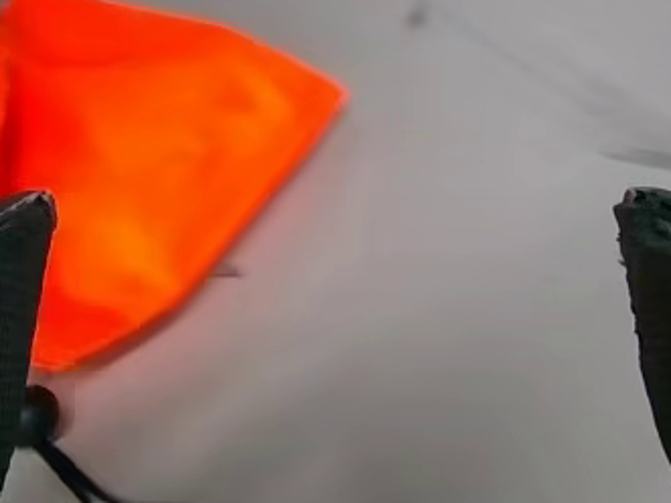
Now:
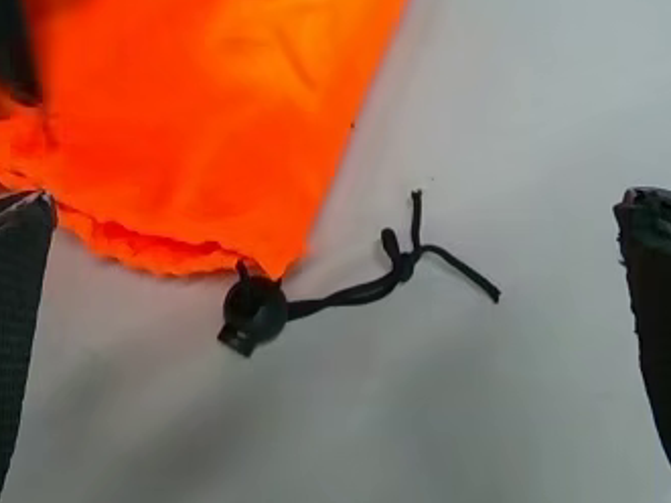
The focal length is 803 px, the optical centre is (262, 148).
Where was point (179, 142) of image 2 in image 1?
[67, 305]
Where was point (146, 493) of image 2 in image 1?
out of view
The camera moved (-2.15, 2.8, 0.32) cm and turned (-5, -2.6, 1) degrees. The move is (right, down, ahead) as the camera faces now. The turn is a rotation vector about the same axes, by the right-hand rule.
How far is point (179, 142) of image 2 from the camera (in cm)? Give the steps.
Match in image 1: (67, 305)
Lens distortion: small
Without the rotation = (67, 305) rotated by (5, 2.6, -1) degrees = (110, 235)
Disparity in y = 235 − 142 = 93 px
Pixels from centre = 235 − 148 = 87 px
Depth = (focal length × move down − pixels from centre × move ahead) ÷ disparity = (803 × 2.8 − 87 × 0.32) ÷ 93 = (2248.4 − 27.84) ÷ 93 = 2220.56 ÷ 93 = 23.9 cm
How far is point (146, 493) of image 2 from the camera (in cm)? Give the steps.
Match in image 1: out of view, so can't triangulate
Estimated depth ≈ 17.6 cm
